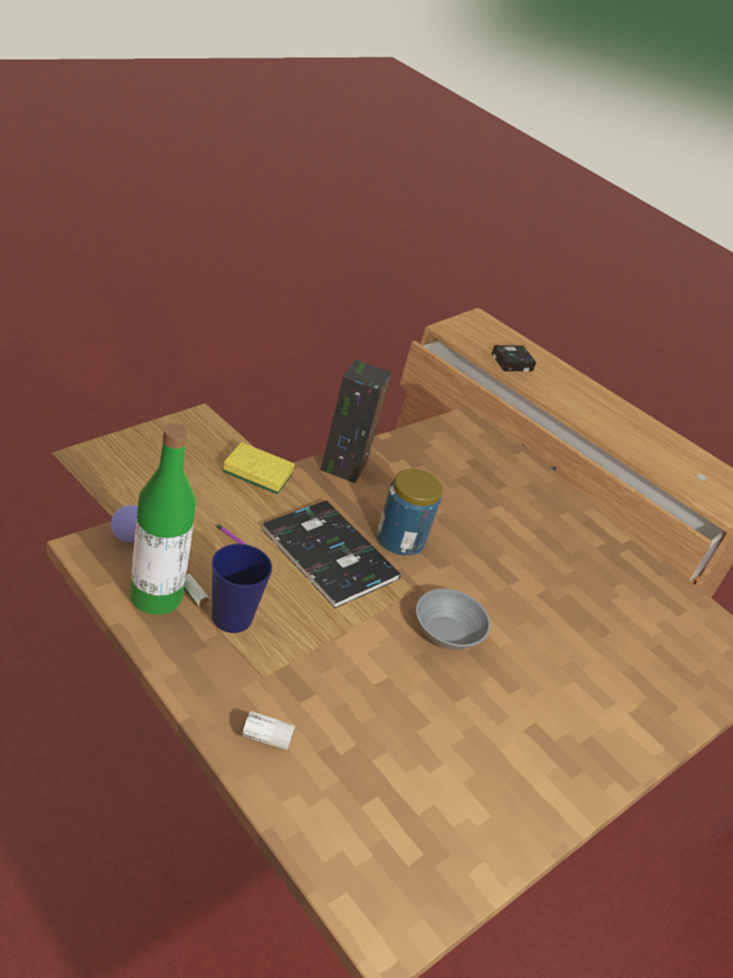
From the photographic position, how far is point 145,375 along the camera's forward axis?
329.5cm

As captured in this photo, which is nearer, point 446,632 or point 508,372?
point 446,632

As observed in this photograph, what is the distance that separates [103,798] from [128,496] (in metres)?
0.86

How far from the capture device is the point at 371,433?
1663 mm

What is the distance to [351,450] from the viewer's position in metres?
1.66

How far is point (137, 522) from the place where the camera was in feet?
4.22

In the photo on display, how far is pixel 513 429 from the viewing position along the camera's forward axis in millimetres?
2251

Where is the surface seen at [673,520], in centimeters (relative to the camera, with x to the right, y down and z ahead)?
(65.1, 6.8, 204.0)

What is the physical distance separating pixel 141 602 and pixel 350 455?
1.568ft

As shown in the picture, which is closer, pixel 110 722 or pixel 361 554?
pixel 361 554

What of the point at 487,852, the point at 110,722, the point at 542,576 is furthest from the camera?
the point at 110,722

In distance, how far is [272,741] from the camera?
122.9 centimetres

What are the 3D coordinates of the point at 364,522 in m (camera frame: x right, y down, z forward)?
(-0.004, 0.057, 1.626)

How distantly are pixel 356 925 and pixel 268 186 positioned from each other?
4.18 metres

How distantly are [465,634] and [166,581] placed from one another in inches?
18.10

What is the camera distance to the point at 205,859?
2.02 meters

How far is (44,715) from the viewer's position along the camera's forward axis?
7.199ft
